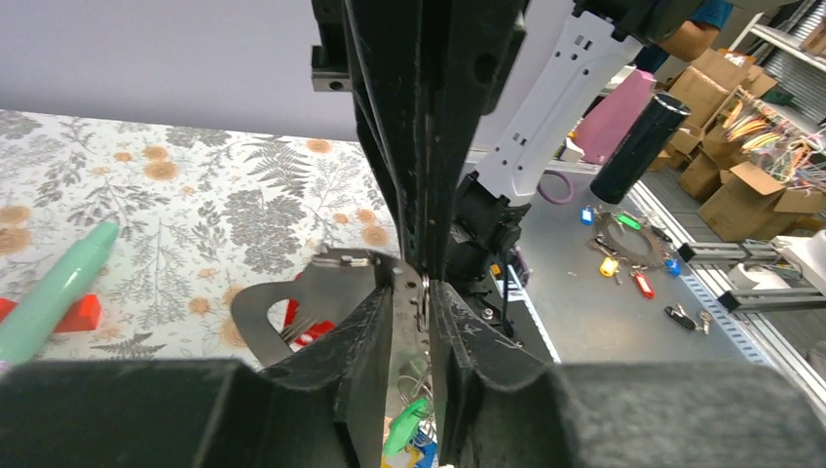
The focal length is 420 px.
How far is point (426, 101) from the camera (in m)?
0.120
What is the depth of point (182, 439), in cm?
3.0
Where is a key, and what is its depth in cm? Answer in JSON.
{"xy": [703, 314], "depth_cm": 66.9}
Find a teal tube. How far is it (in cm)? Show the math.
Pixel: (26, 327)
Edge pixels: (41, 279), (71, 304)
Apparent size = √((71 - 41)² + (304 - 279)²) = 39 px
True size ≈ 3.4 cm
Depth = focal length · true size / apparent size = 420 · 3.4 / 39 = 36.6 cm
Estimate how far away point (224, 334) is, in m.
0.430
